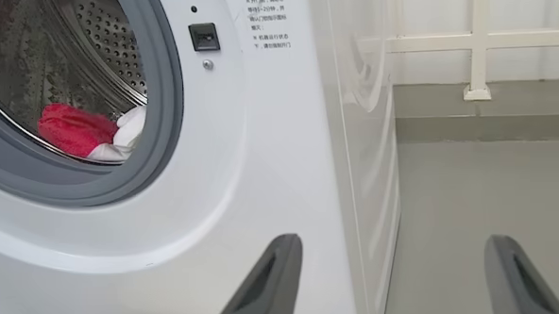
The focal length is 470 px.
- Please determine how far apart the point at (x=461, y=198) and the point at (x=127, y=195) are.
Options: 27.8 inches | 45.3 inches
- 27.8 inches
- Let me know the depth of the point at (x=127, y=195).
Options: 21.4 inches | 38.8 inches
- 21.4 inches
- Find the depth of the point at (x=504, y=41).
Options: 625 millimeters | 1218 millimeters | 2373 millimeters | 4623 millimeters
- 1218 millimeters
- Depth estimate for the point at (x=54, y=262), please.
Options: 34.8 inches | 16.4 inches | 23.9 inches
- 23.9 inches
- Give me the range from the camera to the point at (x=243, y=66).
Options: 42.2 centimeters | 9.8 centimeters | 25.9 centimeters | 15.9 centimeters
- 42.2 centimeters
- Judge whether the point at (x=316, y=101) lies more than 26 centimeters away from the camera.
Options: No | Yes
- Yes
